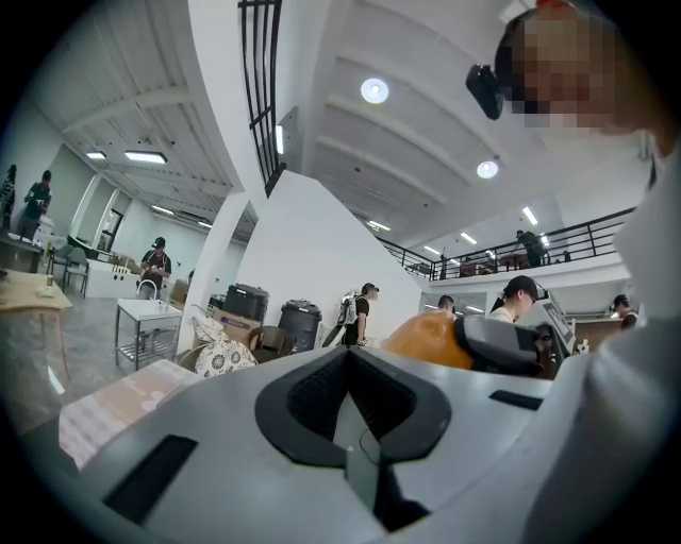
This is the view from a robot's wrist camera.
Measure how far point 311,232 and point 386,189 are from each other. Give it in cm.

432.6

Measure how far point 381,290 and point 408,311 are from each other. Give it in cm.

81.4

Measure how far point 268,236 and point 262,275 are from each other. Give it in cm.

72.4

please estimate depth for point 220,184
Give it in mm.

2196

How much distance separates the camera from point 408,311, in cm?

331.0

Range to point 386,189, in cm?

573.1

